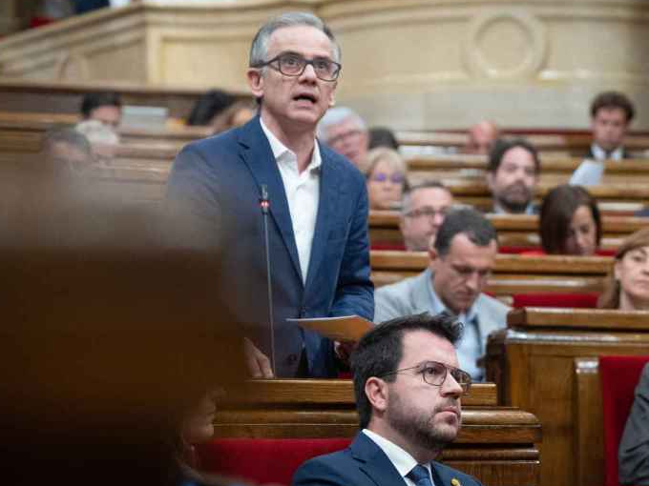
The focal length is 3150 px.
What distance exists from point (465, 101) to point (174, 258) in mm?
20677

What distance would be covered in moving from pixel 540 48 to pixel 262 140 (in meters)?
15.5

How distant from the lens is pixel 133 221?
1.12m

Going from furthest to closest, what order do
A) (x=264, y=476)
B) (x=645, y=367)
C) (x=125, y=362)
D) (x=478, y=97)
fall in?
(x=478, y=97) → (x=645, y=367) → (x=264, y=476) → (x=125, y=362)

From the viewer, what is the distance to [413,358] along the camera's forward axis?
560 cm

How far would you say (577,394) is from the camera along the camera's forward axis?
7.97 meters

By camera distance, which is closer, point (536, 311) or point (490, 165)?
point (536, 311)

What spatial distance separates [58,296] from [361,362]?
453cm

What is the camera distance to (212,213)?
5.91ft

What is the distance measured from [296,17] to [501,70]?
50.6 ft

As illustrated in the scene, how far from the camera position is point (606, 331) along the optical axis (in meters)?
8.25

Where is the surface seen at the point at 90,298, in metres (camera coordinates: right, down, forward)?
(-0.08, 0.02, 1.13)

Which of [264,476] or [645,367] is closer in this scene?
[264,476]

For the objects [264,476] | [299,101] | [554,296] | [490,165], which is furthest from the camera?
[490,165]

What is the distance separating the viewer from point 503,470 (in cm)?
601

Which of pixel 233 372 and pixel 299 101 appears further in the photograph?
pixel 299 101

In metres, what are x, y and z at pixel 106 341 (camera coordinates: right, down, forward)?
(-0.08, 0.04, 1.13)

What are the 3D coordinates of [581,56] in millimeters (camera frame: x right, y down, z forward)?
(1790, -1299, 21929)

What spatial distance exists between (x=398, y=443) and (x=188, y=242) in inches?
168

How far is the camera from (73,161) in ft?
5.97

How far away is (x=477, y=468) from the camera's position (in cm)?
599

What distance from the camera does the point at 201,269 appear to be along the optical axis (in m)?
1.15

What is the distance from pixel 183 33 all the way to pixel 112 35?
708 mm
